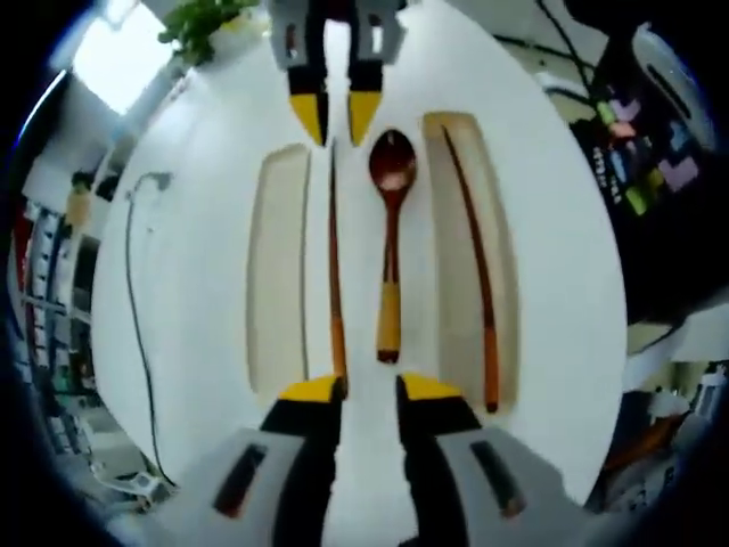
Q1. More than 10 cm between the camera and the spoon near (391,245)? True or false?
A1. True

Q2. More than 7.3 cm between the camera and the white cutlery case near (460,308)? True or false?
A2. True

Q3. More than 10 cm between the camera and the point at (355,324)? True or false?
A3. True

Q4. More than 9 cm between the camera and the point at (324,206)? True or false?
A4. True

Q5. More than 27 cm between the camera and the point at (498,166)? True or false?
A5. False

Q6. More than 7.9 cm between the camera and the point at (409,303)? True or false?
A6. True

